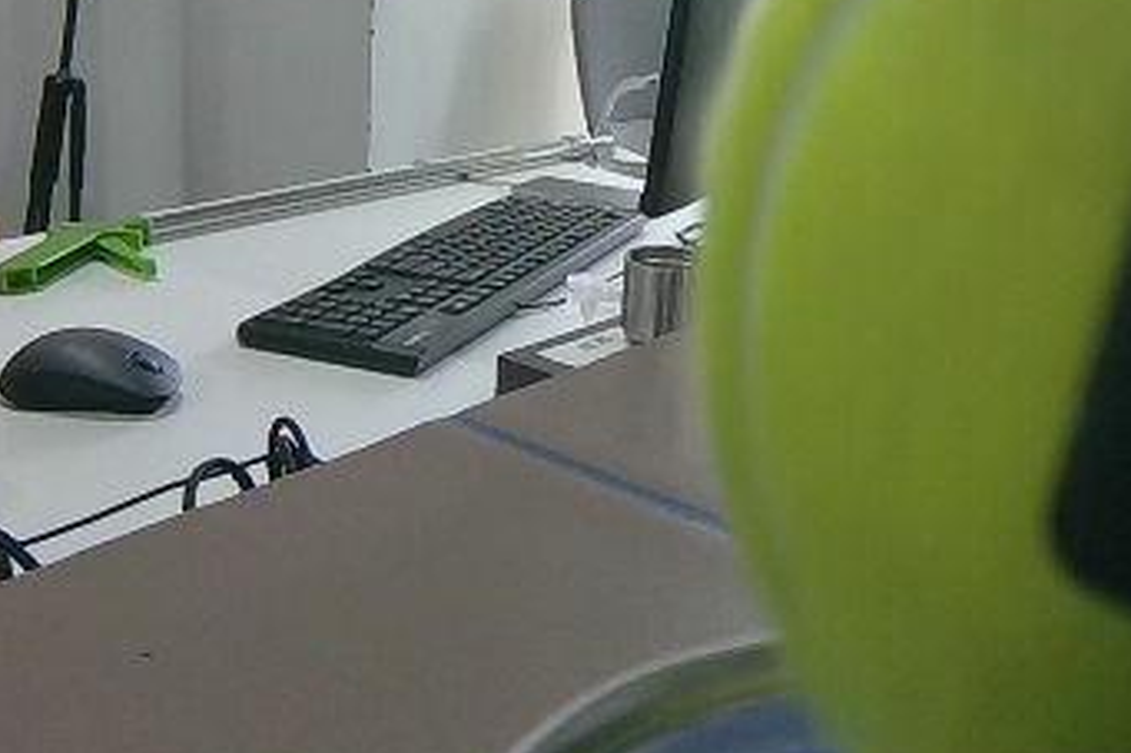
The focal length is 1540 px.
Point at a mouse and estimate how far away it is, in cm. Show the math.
Pixel: (74, 366)
Edges: (89, 326), (89, 412)
Apparent size = 412 - 326 = 86 px
Actual size ≈ 5.6 cm
Distance = focal length × actual size / apparent size = 1540 × 5.6 / 86 = 100.3 cm
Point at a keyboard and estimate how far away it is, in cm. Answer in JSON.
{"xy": [429, 296], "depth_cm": 116.4}
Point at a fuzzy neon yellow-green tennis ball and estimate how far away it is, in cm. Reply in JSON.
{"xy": [936, 124], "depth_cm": 11.3}
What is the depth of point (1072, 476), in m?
0.11
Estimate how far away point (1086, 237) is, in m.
0.10
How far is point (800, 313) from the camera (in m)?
0.13
